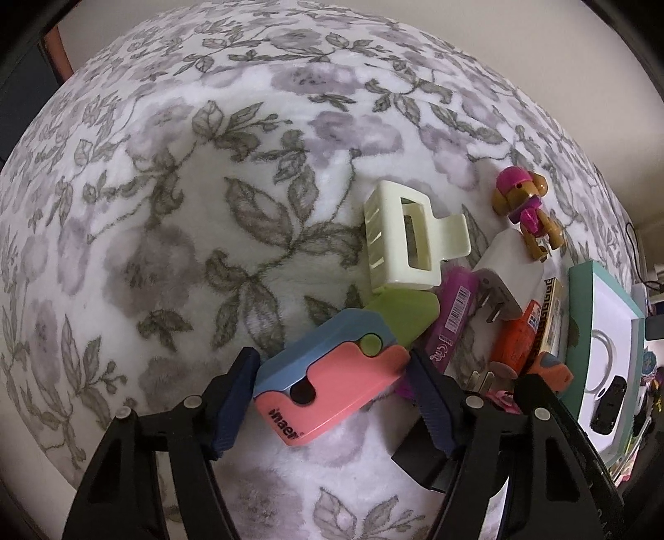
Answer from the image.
Along the viewing direction, how far away is the white plug adapter at [505, 283]? Round it. -> 0.12 metres.
What distance separates the floral blanket at [174, 200] from the camera? Round it. -> 0.13 metres.
Verify: the surface at [477, 206] has smaller depth from the camera than the purple tube at [450, 315]. Return a boolean. -> False
